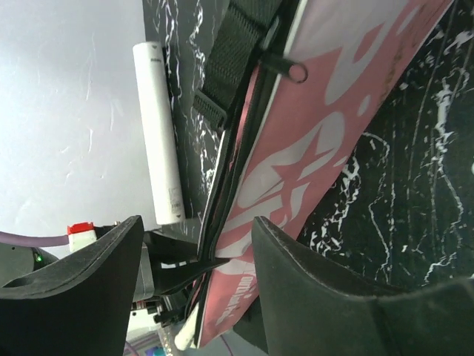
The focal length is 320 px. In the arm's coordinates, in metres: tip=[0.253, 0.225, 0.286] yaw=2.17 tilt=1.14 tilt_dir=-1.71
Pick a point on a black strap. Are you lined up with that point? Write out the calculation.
Black strap: at (249, 18)
Where the gripper would land if lowered straight down: (453, 172)
Error right in the image: about -0.012 m
Error up in the image: about 0.098 m
Image right, in the arm's axes = (cos(yaw), sin(yaw)) = (cos(2.17), sin(2.17)) = (-0.564, 0.826)
Image up, in the arm's axes = (-sin(yaw), cos(yaw)) = (-0.826, -0.564)
Move = error right * image right + error up * image up = -0.012 * (-0.564, 0.826) + 0.098 * (-0.826, -0.564) = (-0.074, -0.065) m
Target = tip + move = (0.253, 0.225) + (-0.074, -0.065) = (0.179, 0.160) m
Length of the move = sqrt((-0.074)^2 + (-0.065)^2) = 0.098 m
Lined up (within 0.02 m)? 0.098 >= 0.02, so no
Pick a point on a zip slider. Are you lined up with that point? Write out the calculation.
Zip slider: at (292, 70)
Where the gripper would land if lowered straight down: (453, 172)
Error right in the image: about -0.013 m
Error up in the image: about 0.075 m
Image right, in the arm's axes = (cos(yaw), sin(yaw)) = (cos(2.17), sin(2.17)) = (-0.564, 0.826)
Image up, in the arm's axes = (-sin(yaw), cos(yaw)) = (-0.826, -0.564)
Move = error right * image right + error up * image up = -0.013 * (-0.564, 0.826) + 0.075 * (-0.826, -0.564) = (-0.055, -0.053) m
Target = tip + move = (0.253, 0.225) + (-0.055, -0.053) = (0.198, 0.172) m
Length of the move = sqrt((-0.055)^2 + (-0.053)^2) = 0.076 m
Lined up (within 0.02 m)? 0.076 >= 0.02, so no
